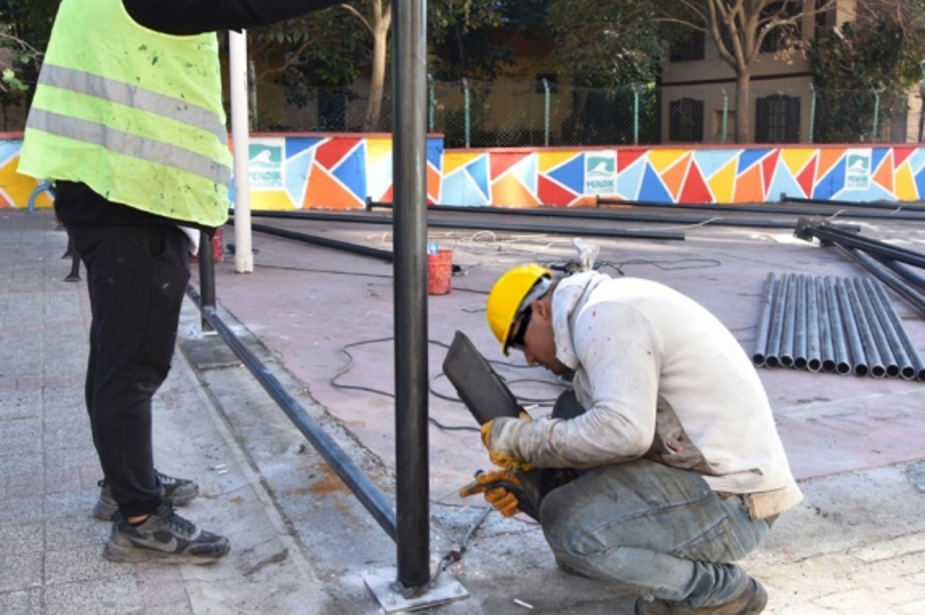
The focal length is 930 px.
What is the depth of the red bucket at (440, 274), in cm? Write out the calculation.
Endpoints: (440, 248), (440, 295)
Physical span ≈ 40.0 cm
Span in the image = 295 - 248 = 47 px
Depth = focal length · physical span / span in the image = 930 · 40.0 / 47 = 791.5 cm
